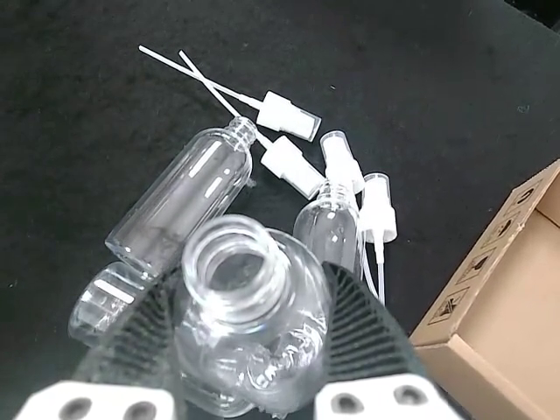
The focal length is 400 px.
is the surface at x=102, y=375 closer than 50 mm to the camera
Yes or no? no
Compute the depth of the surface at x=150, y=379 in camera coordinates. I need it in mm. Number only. 86
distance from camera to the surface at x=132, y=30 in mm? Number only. 285
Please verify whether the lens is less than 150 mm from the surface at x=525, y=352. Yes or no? no
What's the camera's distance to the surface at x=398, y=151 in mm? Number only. 272
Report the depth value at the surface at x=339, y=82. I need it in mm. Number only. 286
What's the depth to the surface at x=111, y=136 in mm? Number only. 254
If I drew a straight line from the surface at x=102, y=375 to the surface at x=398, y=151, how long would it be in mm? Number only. 236
